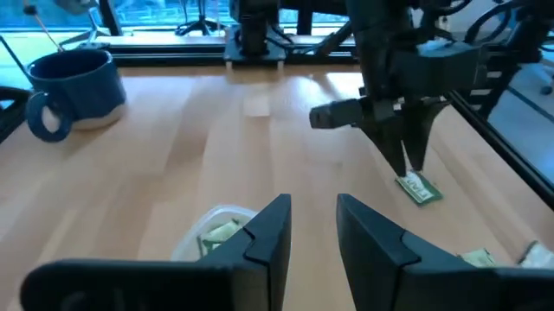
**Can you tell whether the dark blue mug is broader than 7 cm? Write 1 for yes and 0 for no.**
1

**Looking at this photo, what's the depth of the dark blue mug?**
Around 37.0 cm.

